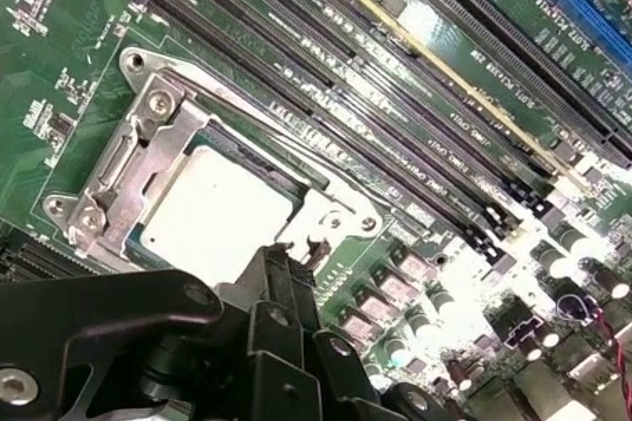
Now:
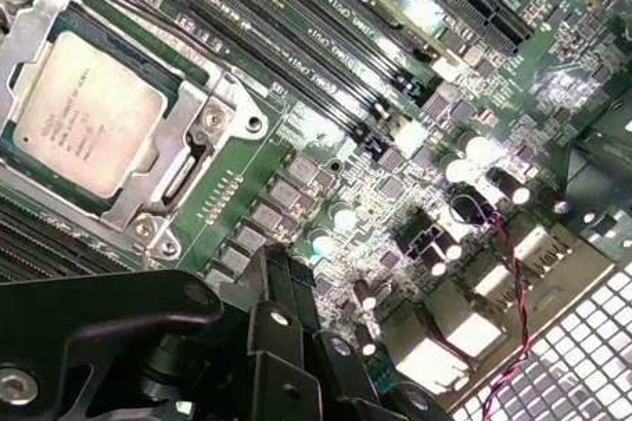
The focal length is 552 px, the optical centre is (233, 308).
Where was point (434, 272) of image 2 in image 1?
[530, 357]
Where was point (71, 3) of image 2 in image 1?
[210, 120]
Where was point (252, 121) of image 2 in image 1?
[367, 221]
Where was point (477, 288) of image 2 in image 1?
[571, 372]
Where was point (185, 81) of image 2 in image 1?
[310, 188]
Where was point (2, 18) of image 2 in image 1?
[140, 133]
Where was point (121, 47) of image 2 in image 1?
[251, 158]
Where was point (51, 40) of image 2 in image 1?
[187, 153]
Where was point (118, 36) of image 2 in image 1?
[249, 148]
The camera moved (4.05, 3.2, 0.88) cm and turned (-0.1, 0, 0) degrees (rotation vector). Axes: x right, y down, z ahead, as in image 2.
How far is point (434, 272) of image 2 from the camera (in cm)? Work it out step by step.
In image 1: (530, 357)
Lens distortion: small
Corrected for the turn = (530, 357) rotated by (0.1, 0, 0) degrees = (530, 356)
Disparity in x = 530 − 434 = 96 px
Pixels from centre = 530 − 233 = 297 px
Depth = (focal length × move right − pixels from centre × move ahead) / disparity = (552 × 4.05 − 297 × 0.88) / 96 = (2235.6 − 261.36) / 96 = 1974.24 / 96 = 20.6 cm
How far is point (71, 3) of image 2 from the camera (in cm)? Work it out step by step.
In image 1: (210, 120)
Lens distortion: small
Corrected for the turn = (210, 120) rotated by (0.1, 0, 0) degrees = (210, 119)
Disparity in x = 210 − 71 = 139 px
Pixels from centre = 210 − 233 = -23 px
Depth = (focal length × move right − pixels from centre × move ahead) / disparity = (552 × 4.05 − (-23) × 0.88) / 139 = (2235.6 − (-20.24)) / 139 = 2255.84 / 139 = 16.2 cm
